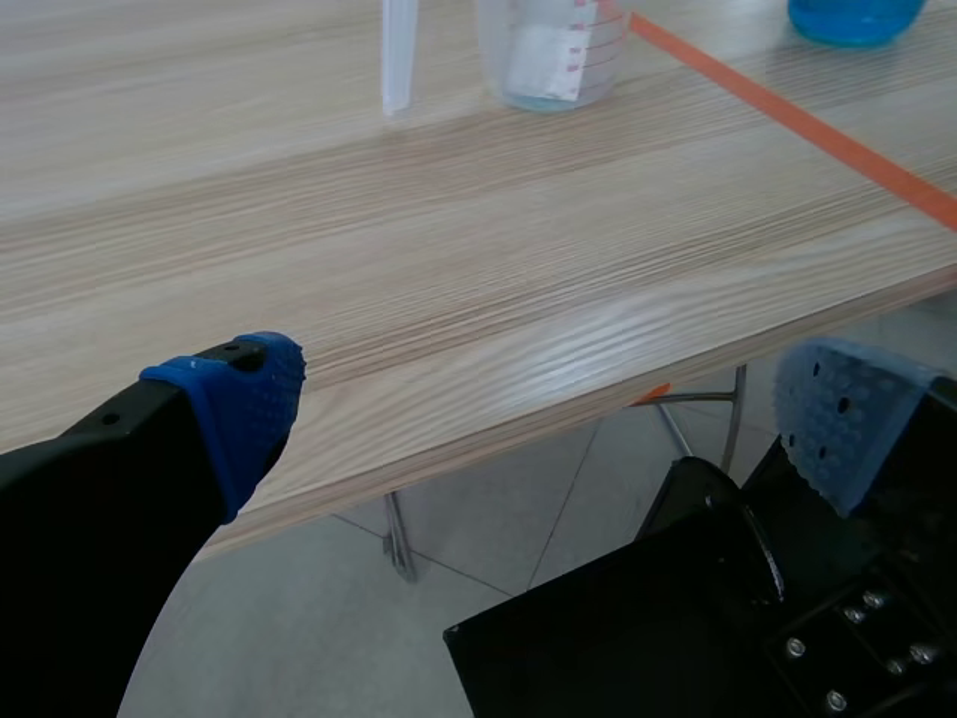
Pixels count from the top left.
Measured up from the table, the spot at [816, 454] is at 3 in.
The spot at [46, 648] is 4 in above the table.
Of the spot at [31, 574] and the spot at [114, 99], the spot at [114, 99] is lower.
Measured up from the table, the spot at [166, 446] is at 4 in.
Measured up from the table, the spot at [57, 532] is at 4 in.
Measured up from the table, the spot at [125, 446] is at 4 in.
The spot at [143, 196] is 0 in above the table.
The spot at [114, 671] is 3 in above the table.
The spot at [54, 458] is 4 in above the table.
